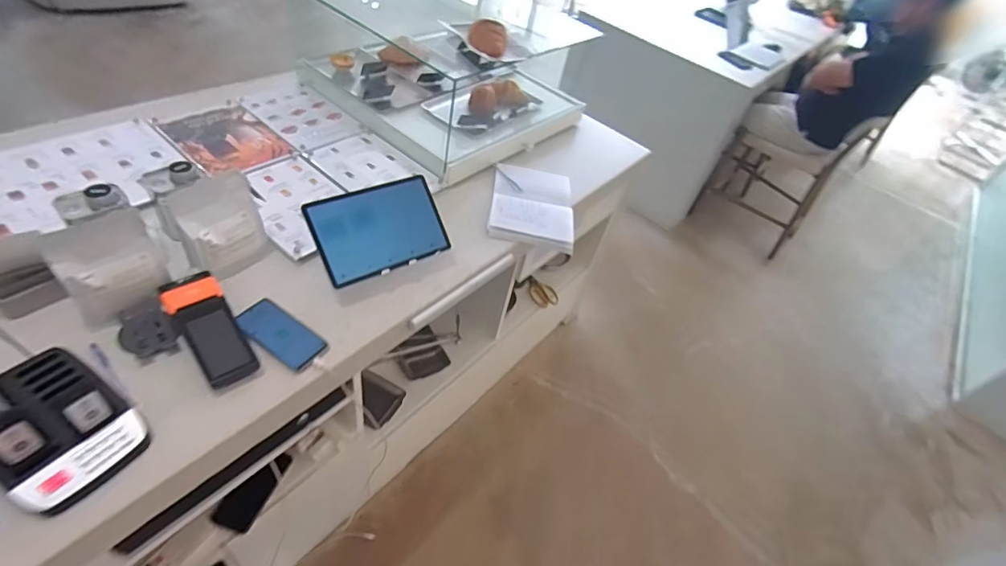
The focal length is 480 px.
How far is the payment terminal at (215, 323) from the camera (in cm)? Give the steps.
Edges: (181, 279), (235, 383)
True size across the view ≈ 19.1 cm
Apparent size = √((235 - 181)² + (383 - 279)²) = 117 px
Distance from the camera = focal length × true size / apparent size = 480 × 19.1 / 117 = 78.4 cm
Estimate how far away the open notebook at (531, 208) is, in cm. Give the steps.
Edges: (490, 204), (574, 221)
True size across the view ≈ 21.4 cm
Apparent size = √((574 - 490)² + (221 - 204)²) = 86 px
Distance from the camera = focal length × true size / apparent size = 480 × 21.4 / 86 = 119.4 cm
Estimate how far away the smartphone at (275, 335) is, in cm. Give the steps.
Edges: (244, 310), (312, 361)
True size across the view ≈ 14.8 cm
Apparent size = √((312 - 244)² + (361 - 310)²) = 85 px
Distance from the camera = focal length × true size / apparent size = 480 × 14.8 / 85 = 83.6 cm
